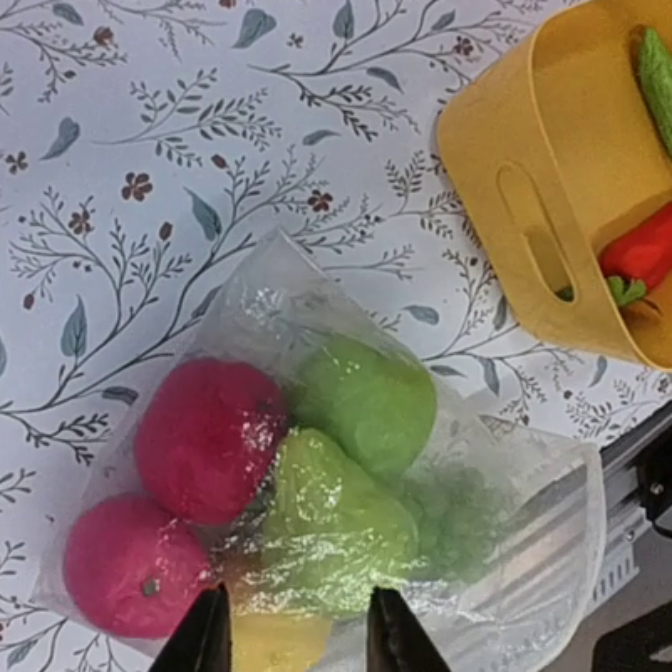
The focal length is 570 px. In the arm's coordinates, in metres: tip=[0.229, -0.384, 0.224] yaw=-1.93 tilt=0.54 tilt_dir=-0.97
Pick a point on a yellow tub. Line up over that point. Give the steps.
Yellow tub: pixel (535, 163)
Going straight down, the gripper lands at: (186, 442)
Offset right in the picture ≈ 0.158 m
Offset up in the picture ≈ 0.126 m
Picture right, in the arm's axes = (cos(yaw), sin(yaw)) = (cos(-1.93), sin(-1.93)) = (-0.352, -0.936)
Picture up, in the arm's axes = (-sin(yaw), cos(yaw)) = (0.936, -0.352)
Move = offset right × picture right + offset up × picture up = 0.158 × (-0.352, -0.936) + 0.126 × (0.936, -0.352) = (0.062, -0.192) m
New position = tip + move = (0.229, -0.384) + (0.062, -0.192) = (0.291, -0.576) m
Distance to move = √(0.062² + (-0.192)²) = 0.202 m
Lined up before moving (within 0.02 m)? 0.202 ≥ 0.02, so no
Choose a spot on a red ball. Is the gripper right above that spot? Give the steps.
Red ball: pixel (211, 429)
Going straight down, the gripper lands at: (186, 442)
Offset right in the picture ≈ 0.010 m
Offset up in the picture ≈ 0.005 m
Picture right, in the arm's axes = (cos(yaw), sin(yaw)) = (cos(-1.93), sin(-1.93)) = (-0.352, -0.936)
Picture up, in the arm's axes = (-sin(yaw), cos(yaw)) = (0.936, -0.352)
Move = offset right × picture right + offset up × picture up = 0.010 × (-0.352, -0.936) + 0.005 × (0.936, -0.352) = (0.001, -0.011) m
New position = tip + move = (0.229, -0.384) + (0.001, -0.011) = (0.230, -0.395) m
Distance to move = √(0.001² + (-0.011)²) = 0.011 m
Lined up (within 0.02 m)? 0.011 < 0.02, so yes
